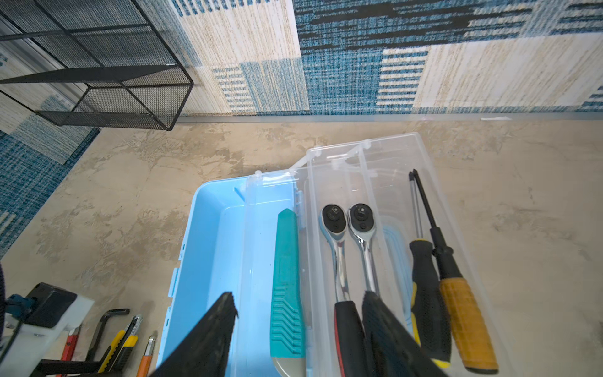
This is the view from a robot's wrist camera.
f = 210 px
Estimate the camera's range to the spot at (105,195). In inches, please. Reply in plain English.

Approximately 18.4 inches.

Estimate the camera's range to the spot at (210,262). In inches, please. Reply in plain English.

Approximately 13.1 inches.

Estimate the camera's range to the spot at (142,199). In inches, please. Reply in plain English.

Approximately 17.3 inches.

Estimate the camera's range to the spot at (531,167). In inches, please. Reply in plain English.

Approximately 12.5 inches.

